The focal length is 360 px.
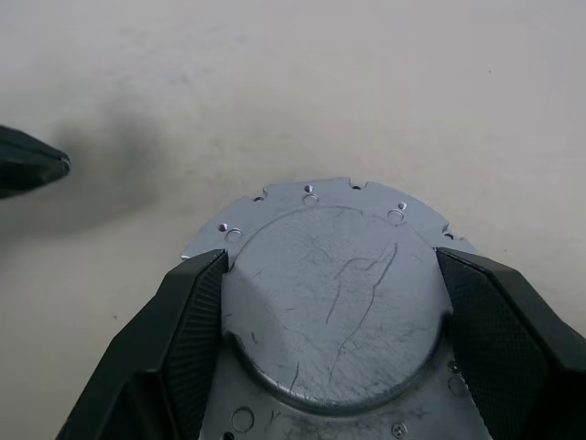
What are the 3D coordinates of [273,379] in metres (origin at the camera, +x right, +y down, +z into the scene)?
(-0.003, 0.034, 0.079)

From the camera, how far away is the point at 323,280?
3.64 inches

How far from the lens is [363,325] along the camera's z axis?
0.280 ft

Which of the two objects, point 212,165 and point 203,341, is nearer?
point 203,341

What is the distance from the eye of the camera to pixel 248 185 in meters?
0.156

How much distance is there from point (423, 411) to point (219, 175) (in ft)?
0.392

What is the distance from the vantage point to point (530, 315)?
0.063 metres

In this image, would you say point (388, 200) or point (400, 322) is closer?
point (400, 322)

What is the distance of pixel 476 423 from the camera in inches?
3.04

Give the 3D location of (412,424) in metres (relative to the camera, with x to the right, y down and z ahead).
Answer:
(0.026, 0.043, 0.077)

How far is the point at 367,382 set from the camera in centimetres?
7.8

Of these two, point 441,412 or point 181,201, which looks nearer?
point 441,412

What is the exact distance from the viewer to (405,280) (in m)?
0.092

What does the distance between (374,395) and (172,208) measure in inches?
4.29

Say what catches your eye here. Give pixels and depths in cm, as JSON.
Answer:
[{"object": "lid", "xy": [333, 302], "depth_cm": 8.9}]

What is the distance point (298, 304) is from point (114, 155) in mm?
132

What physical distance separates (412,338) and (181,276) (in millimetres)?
54

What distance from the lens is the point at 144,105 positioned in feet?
0.641
